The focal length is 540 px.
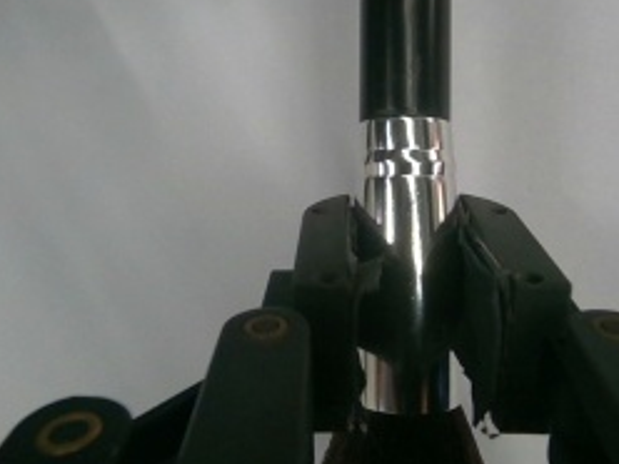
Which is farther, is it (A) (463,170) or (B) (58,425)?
(A) (463,170)

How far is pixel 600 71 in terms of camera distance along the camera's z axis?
0.463ft

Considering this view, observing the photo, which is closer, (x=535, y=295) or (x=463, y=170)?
(x=535, y=295)

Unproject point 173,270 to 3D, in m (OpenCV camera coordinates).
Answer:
(-0.038, 0.011, 0.159)

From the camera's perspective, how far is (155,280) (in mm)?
160

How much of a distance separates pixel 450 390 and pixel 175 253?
0.096 meters

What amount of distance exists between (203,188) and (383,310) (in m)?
0.085

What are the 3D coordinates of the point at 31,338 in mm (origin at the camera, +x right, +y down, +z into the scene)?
(-81, 31, 166)

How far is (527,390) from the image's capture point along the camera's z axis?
73 millimetres

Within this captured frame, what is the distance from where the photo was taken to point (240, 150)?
0.517 feet

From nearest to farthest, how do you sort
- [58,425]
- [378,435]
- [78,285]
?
1. [58,425]
2. [378,435]
3. [78,285]

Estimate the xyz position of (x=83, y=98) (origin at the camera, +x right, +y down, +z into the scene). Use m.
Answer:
(-0.067, -0.040, 0.166)

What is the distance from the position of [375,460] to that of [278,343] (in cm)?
3.0

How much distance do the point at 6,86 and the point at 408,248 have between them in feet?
0.466

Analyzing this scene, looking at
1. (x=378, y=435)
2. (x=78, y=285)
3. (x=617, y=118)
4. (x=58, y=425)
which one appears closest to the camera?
(x=58, y=425)

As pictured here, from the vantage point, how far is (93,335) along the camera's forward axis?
0.163 m

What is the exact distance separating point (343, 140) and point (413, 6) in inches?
2.74

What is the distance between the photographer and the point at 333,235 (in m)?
0.088

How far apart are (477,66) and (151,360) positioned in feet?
0.408

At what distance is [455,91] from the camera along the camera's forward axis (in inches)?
5.82

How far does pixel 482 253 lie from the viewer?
0.268 ft

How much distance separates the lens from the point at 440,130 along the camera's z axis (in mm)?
89

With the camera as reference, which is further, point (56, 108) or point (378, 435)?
point (56, 108)
